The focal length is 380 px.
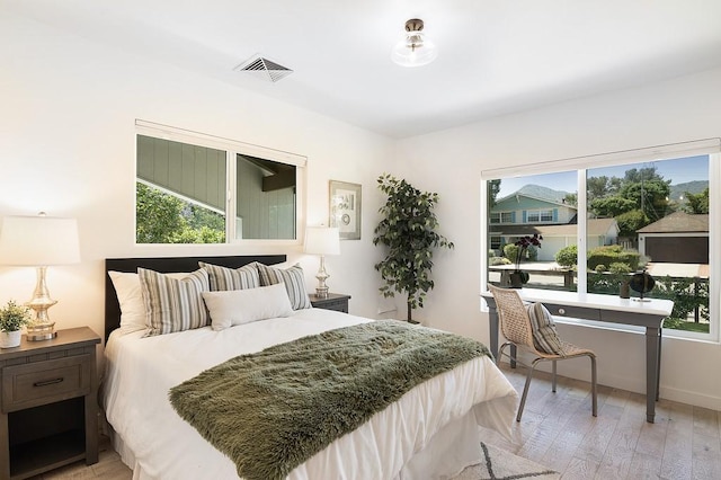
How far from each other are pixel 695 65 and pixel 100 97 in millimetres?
4119

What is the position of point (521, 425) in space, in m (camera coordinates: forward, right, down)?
(2.58, 1.08, 1.24)

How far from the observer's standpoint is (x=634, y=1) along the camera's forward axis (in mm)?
2037

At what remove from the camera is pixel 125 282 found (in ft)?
8.02

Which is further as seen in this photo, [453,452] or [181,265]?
[181,265]

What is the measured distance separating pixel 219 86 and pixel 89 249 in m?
1.55

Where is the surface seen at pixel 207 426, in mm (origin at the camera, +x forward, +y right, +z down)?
(1316, -522, 638)

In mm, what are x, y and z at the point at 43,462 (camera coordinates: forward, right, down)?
(2027, -1670, 1172)

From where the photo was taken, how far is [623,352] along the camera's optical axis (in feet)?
10.5

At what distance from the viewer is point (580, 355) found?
2.65m

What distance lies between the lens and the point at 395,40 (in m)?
2.43

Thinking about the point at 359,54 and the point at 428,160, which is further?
the point at 428,160

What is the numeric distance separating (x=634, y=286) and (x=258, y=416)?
3.05 m

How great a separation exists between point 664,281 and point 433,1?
286cm

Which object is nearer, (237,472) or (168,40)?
(237,472)

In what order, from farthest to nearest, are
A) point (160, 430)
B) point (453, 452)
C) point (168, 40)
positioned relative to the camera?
point (168, 40) > point (453, 452) > point (160, 430)

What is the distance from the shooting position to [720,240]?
9.27 feet

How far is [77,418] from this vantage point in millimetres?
2408

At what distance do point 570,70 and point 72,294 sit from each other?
12.2 ft

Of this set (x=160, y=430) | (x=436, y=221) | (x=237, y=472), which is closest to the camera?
(x=237, y=472)

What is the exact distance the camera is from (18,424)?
2201mm

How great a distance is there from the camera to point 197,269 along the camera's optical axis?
2906 mm

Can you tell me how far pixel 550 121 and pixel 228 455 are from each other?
3.69m
